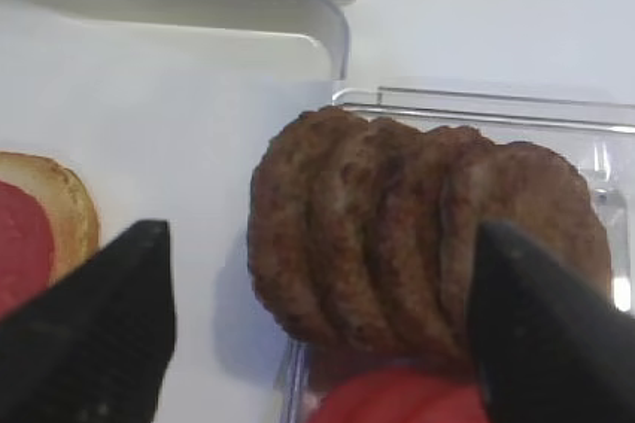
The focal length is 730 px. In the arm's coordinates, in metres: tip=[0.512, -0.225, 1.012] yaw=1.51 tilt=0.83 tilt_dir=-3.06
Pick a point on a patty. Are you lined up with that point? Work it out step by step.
Patty: at (279, 259)
Where the gripper would land, going straight down: (382, 373)
Gap right in the picture ≈ -0.030 m
Gap up in the picture ≈ 0.031 m
Picture right, in the arm's axes = (cos(yaw), sin(yaw)) = (cos(1.51), sin(1.51)) = (0.061, 0.998)
Picture up, in the arm's axes = (-sin(yaw), cos(yaw)) = (-0.998, 0.061)
Move = gap right × picture right + gap up × picture up = -0.030 × (0.061, 0.998) + 0.031 × (-0.998, 0.061) = (-0.033, -0.028) m
Target = tip + move = (0.512, -0.225) + (-0.033, -0.028) = (0.479, -0.253) m
Distance to move = √((-0.033)² + (-0.028)²) = 0.043 m
Lined up (within 0.02 m)? 0.043 ≥ 0.02, so no
